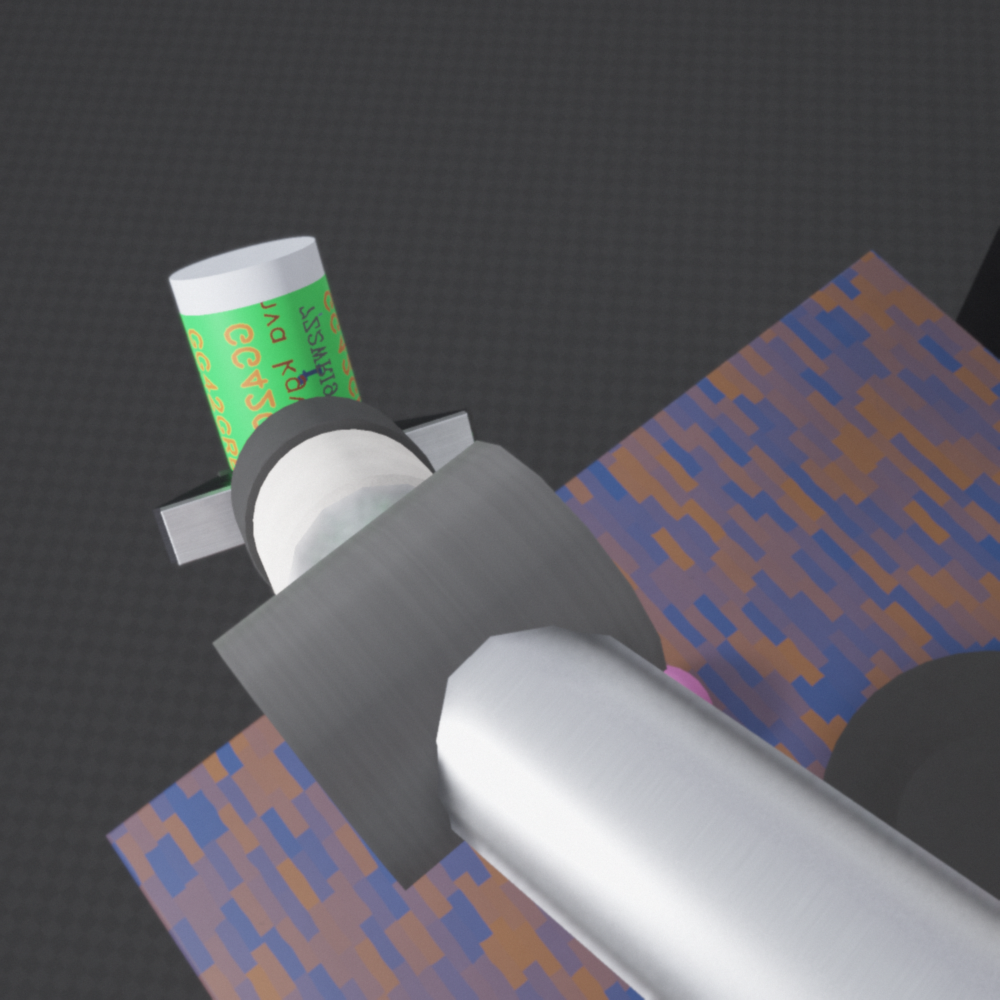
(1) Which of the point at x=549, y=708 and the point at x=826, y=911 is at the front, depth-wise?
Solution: point at x=826, y=911
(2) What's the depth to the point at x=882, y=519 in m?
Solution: 0.899
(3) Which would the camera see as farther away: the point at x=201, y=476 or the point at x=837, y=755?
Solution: point at x=201, y=476
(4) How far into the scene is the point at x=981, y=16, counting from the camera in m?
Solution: 1.854
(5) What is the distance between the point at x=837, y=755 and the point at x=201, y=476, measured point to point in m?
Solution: 1.026
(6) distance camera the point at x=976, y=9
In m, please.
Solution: 1.860
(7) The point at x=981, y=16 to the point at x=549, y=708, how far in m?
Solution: 1.826
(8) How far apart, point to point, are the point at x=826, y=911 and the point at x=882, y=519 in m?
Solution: 0.660
